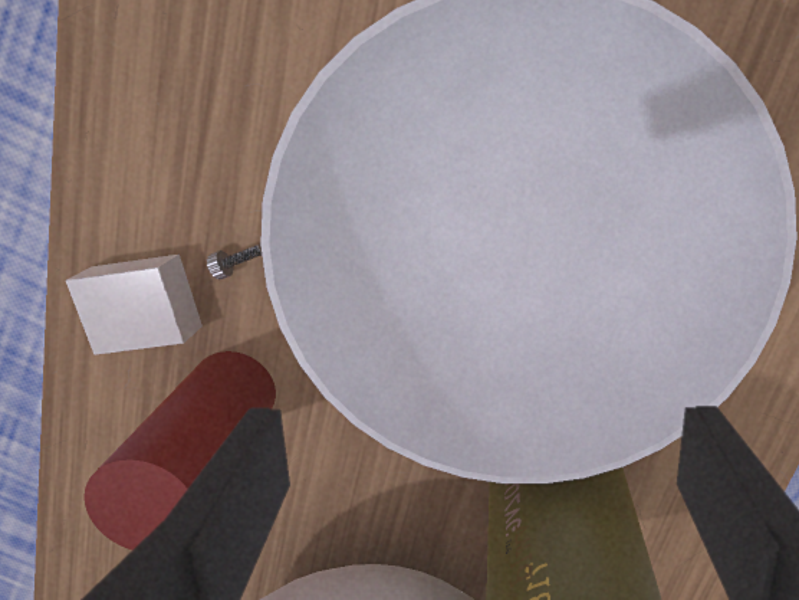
1. Quick one: depth of the bolt seen at 227,262? (in centimeters)
26.4 centimeters.
2. In camera terms, does the TCP go up or down to point at the can seen at 568,541?
Down.
3. How much distance separates the camera from the cylinder seen at 174,446? (in centimeters)
22.2 centimeters.
4. Robot self-check: advance 30 centimeters in gripper direction; still short of the bowl seen at 528,228? Reply YES or NO.
NO.
5. how far in front of the tool tip is the can seen at 568,541, along the approach
(in centimeters)
8.3 centimeters.
6. You're trying to reach the bolt seen at 227,262. Move left or right?
Left.
7. If I'm looking through this camera, how far away is the block seen at 135,304? (in centimeters)
26.1 centimeters.
